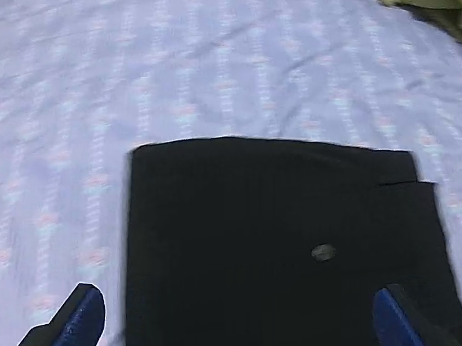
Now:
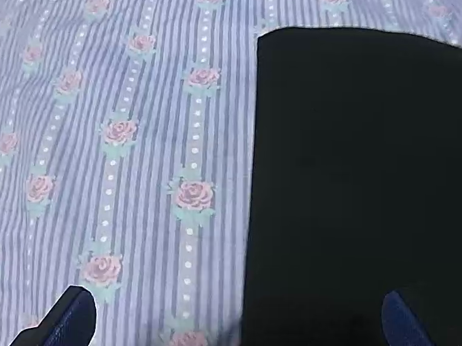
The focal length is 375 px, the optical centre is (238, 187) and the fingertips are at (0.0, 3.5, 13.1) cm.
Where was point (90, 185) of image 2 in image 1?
[32, 253]
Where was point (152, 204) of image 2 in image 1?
[70, 263]
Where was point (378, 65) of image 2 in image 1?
[204, 164]
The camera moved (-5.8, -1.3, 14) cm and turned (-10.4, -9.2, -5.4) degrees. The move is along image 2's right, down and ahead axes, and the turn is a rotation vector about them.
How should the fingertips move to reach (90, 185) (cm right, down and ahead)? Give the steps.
In image 1: (32, 253)
Lens distortion: too large to triangulate
Estimated depth ≈ 21.9 cm
Right of the camera ≈ -9.2 cm
Down from the camera ≈ -0.1 cm
Offset = (right, down, depth) - fingertips = (-9.2, -0.1, 21.9) - (0.0, 3.5, 13.1) = (-9.2, -3.6, 8.8) cm
Would the fingertips close on that exact spot? no
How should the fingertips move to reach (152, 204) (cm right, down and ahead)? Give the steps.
In image 1: (70, 263)
Lens distortion: too large to triangulate
Estimated depth ≈ 21.3 cm
Right of the camera = (x - centre x) * depth / focal length = (152 - 238) * 21.3 / 375 = -4.9 cm
Down from the camera = (y - centre y) * depth / focal length = (204 - 187) * 21.3 / 375 = 1.0 cm
Offset = (right, down, depth) - fingertips = (-4.9, 1.0, 21.3) - (0.0, 3.5, 13.1) = (-4.9, -2.5, 8.2) cm
Would the fingertips close on that exact spot? no
